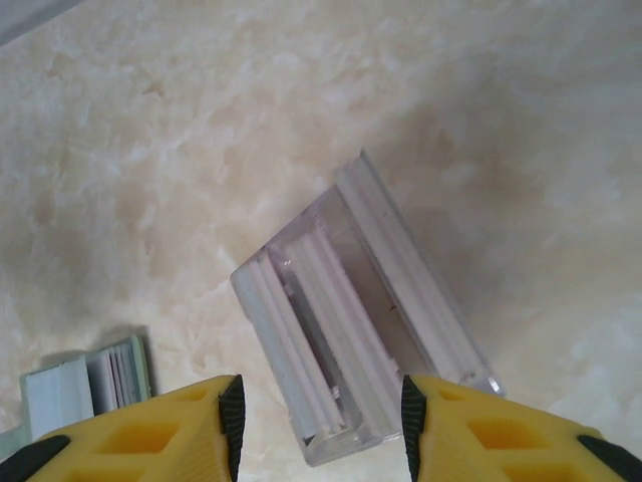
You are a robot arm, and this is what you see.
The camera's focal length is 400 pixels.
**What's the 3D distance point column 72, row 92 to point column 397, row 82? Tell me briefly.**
Just about 328 millimetres.

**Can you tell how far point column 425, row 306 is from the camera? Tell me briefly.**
Around 130 millimetres.

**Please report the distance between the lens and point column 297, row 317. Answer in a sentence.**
Point column 297, row 317 sits about 181 millimetres away.

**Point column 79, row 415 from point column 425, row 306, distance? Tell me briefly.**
Best guess: 310 millimetres.

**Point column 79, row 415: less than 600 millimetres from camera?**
Yes

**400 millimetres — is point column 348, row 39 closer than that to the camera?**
Yes

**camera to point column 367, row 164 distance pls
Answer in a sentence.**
That's 143 millimetres.

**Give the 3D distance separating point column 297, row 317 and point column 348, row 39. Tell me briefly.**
Roughly 172 millimetres in a straight line.

